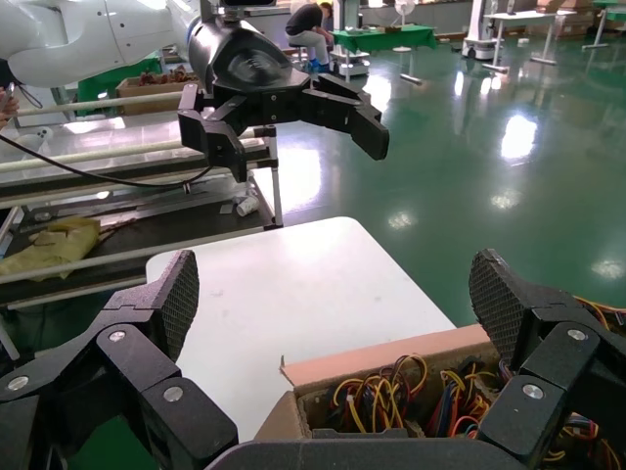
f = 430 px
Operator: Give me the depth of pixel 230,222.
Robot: Maybe 1.85 m.
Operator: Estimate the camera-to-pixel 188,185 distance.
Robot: I'd estimate 2.14 m.
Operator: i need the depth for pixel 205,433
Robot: Close to 0.07 m.
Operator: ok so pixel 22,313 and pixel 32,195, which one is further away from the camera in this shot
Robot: Farther: pixel 22,313
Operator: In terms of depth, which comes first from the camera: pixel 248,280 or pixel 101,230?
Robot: I'd say pixel 248,280.
